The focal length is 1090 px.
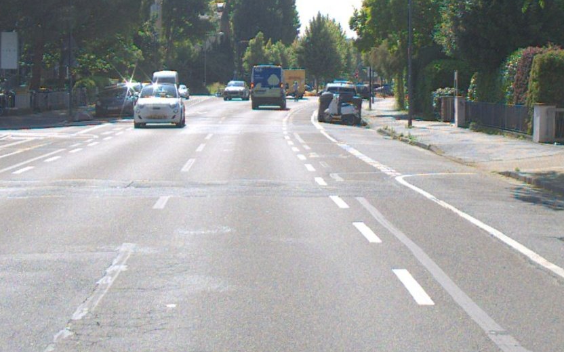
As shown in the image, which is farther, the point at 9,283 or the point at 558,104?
the point at 558,104

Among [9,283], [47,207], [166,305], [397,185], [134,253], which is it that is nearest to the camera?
[166,305]

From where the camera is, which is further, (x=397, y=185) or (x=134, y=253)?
(x=397, y=185)

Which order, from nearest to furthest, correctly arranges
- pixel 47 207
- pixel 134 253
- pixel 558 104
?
pixel 134 253, pixel 47 207, pixel 558 104

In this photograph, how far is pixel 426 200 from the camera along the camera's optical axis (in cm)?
1465

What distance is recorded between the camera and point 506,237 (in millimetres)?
11040

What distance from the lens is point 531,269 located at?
923cm

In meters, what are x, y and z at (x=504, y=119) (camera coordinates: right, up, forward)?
(6.65, 1.61, 32.80)

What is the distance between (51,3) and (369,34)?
17284 millimetres

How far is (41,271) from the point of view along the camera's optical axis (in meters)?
8.60

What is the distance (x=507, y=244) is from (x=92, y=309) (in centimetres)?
481

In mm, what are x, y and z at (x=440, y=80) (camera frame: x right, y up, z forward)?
(6921, 3974, 47902)

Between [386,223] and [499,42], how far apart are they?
2588 cm

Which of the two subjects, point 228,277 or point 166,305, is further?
point 228,277

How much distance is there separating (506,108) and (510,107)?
0.57m

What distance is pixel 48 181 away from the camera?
16.9 meters

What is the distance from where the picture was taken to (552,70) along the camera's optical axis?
28.3 m

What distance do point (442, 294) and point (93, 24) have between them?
164 feet

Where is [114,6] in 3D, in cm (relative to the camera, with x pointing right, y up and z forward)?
(-861, 831, 5577)

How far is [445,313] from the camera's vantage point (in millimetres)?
7393

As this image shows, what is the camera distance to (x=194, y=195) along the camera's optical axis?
14856mm

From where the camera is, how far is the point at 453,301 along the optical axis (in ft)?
25.9

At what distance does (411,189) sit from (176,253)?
7190 millimetres
